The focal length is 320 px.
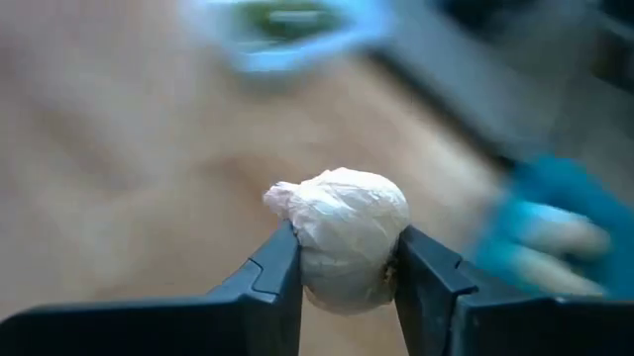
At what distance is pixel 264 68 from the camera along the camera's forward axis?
1.012 feet

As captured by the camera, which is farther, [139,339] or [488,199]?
[488,199]

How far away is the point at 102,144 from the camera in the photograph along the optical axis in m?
0.260

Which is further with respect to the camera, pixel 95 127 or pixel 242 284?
pixel 95 127

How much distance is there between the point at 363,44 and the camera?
0.365 m

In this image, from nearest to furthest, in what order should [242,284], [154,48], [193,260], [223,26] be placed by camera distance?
1. [242,284]
2. [193,260]
3. [154,48]
4. [223,26]

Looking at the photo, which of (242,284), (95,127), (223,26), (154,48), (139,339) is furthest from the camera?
(223,26)

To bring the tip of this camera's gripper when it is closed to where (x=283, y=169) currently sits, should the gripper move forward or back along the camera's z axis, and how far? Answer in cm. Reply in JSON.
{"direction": "forward", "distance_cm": 19.8}

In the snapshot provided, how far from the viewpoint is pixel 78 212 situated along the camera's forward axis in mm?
231

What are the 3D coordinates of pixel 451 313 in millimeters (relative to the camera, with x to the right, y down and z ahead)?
(17, 18, 43)

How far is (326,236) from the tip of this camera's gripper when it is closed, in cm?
2.6

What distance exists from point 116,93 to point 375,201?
291mm

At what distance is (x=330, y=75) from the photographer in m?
0.388

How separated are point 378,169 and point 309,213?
0.873 ft

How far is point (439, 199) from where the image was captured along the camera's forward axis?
35.3 cm

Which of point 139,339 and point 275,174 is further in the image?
point 275,174

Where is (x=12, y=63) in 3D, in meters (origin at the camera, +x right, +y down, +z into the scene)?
(-0.259, -0.097, 0.268)

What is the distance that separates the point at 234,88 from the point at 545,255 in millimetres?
349

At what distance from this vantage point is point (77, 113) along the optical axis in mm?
266

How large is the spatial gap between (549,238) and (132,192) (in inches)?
14.91

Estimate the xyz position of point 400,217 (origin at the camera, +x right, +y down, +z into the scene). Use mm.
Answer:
(22, 11, 91)

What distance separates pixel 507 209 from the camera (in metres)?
0.356

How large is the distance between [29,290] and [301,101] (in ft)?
0.892

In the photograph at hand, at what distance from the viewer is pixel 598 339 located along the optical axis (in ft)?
0.120

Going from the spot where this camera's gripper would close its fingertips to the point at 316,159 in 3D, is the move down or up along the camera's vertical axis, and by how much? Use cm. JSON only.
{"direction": "up", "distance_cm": 3.9}

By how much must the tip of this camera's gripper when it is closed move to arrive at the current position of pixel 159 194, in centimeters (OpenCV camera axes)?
(-14.0, -0.7, 14.8)

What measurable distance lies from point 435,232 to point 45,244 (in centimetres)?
32.3
